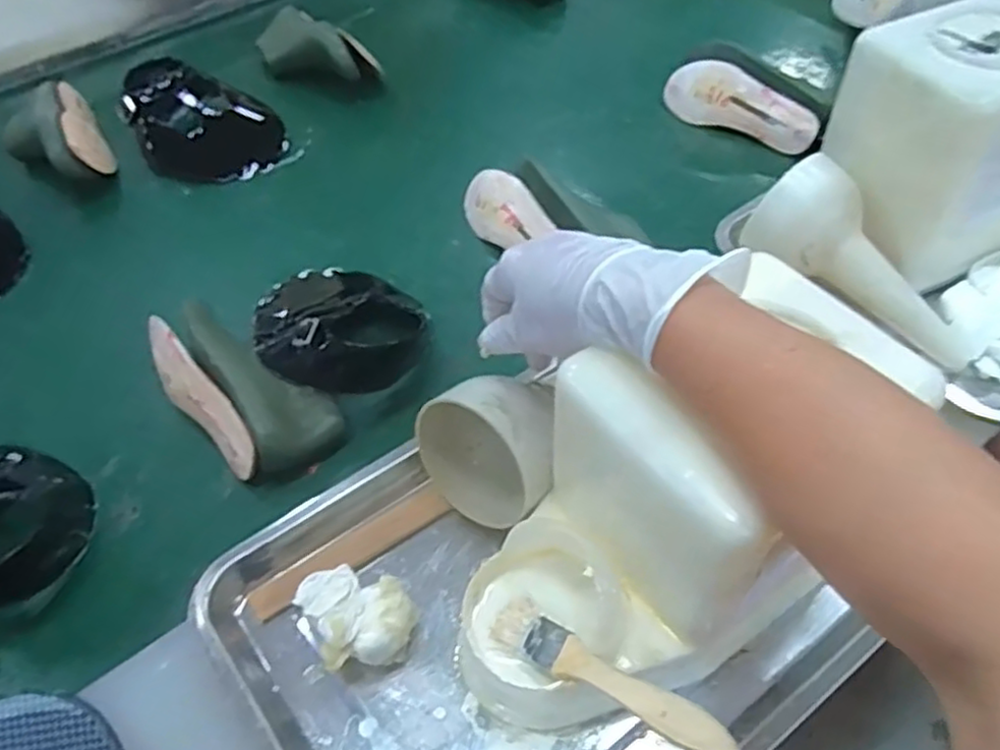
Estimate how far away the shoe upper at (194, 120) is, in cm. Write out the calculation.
Opposite edges: (124, 77), (286, 157)
True span ≈ 20.1 cm
Apparent span = sqrt((286 - 124)^2 + (157 - 77)^2) = 181 px
Focal length ≈ 710 px
Distance = focal length * true span / apparent span = 710 * 20.1 / 181 = 78.8 cm
